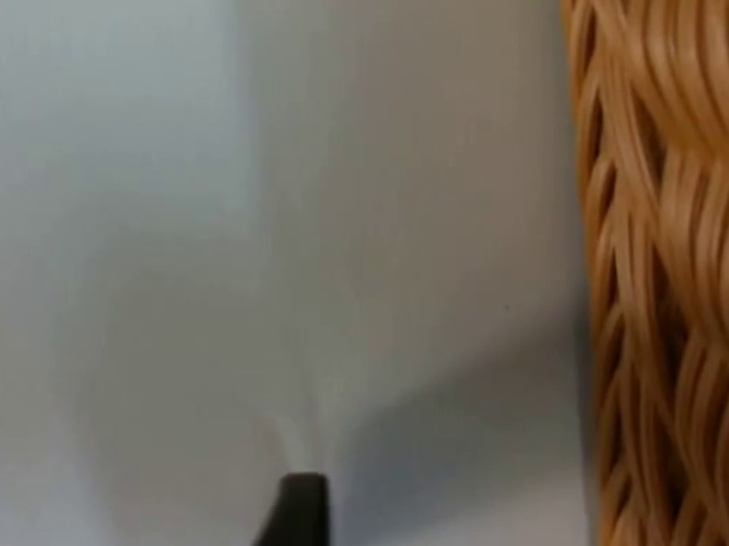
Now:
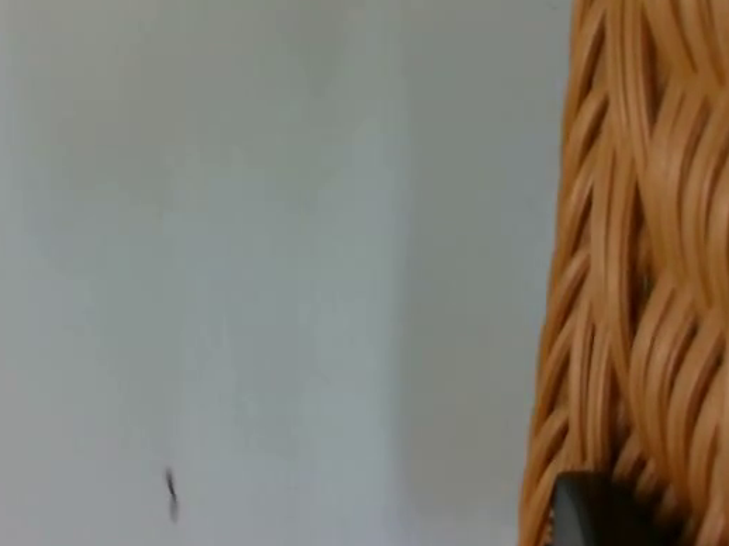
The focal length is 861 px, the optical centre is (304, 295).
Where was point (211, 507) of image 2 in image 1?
out of view
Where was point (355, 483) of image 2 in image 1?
out of view
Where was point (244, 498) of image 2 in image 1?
out of view
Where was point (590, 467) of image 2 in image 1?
moved
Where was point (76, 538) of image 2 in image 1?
out of view
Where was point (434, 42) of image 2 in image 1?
out of view
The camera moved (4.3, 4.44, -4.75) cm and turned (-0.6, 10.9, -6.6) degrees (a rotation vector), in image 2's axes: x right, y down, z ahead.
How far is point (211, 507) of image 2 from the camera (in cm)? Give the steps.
Match in image 1: out of view, so can't triangulate
Depth ≈ 22.0 cm
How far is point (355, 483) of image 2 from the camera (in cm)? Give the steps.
Match in image 1: out of view, so can't triangulate
Depth ≈ 23.5 cm
